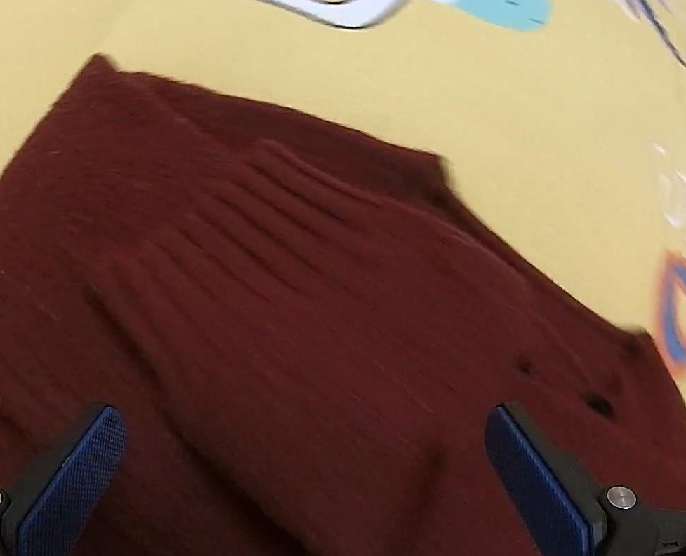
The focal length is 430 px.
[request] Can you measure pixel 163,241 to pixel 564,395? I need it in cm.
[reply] The distance is about 19.9 cm.
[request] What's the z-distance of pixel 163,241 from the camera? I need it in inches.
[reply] Around 6.5 in.
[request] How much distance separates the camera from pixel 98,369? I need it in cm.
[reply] It's about 13.7 cm away.
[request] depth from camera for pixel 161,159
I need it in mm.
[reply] Somewhere near 180 mm.
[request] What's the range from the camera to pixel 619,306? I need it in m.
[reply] 0.234 m from the camera.
